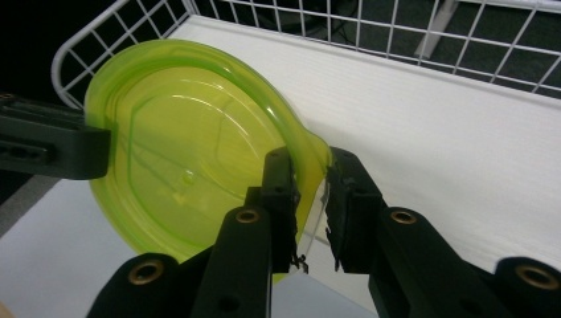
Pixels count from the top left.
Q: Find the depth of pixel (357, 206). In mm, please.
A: 75 millimetres
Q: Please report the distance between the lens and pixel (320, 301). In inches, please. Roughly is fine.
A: 13 inches
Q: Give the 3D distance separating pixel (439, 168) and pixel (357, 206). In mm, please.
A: 351 millimetres
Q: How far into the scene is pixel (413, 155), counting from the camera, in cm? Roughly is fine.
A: 39 centimetres
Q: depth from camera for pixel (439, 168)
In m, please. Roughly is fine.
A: 0.37 metres
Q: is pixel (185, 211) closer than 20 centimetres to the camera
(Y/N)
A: Y
